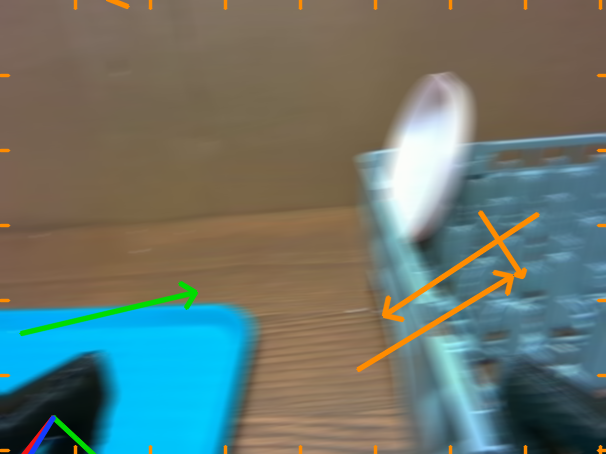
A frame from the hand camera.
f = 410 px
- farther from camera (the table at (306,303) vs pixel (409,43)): Pixel (409,43)
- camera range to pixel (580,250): 37.6cm
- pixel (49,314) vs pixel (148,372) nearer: Pixel (148,372)
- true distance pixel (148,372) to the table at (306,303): 15.8cm
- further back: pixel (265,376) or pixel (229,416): Pixel (265,376)
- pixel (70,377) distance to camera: 8.1cm
